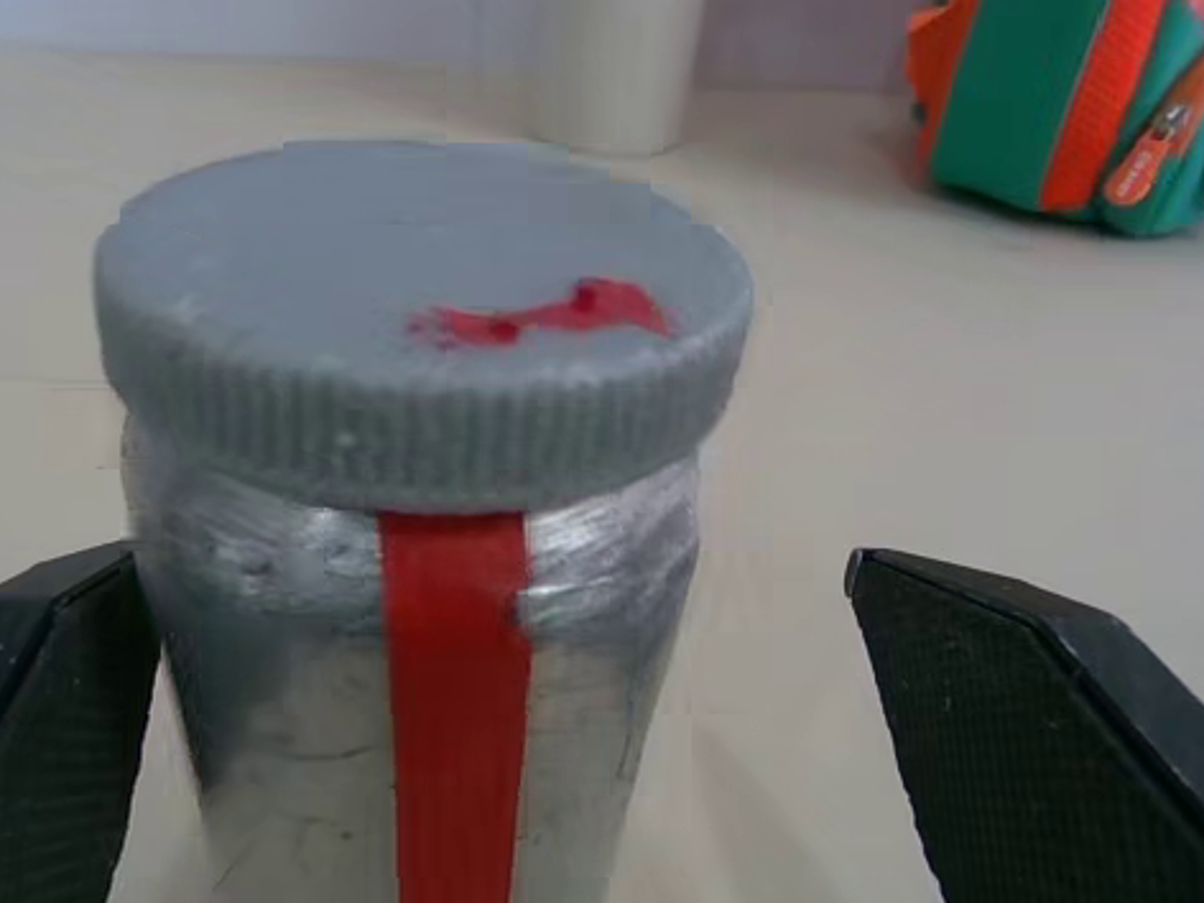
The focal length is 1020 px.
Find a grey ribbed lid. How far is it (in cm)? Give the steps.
Pixel: (269, 281)
Edge pixels: (100, 327), (746, 327)
Apparent size = 746 - 100 = 646 px
Actual size: about 4.1 cm
Distance = focal length * actual size / apparent size = 1020 * 4.1 / 646 = 6.5 cm
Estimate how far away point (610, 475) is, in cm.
6.1
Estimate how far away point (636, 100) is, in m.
0.457
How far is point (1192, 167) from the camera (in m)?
0.378
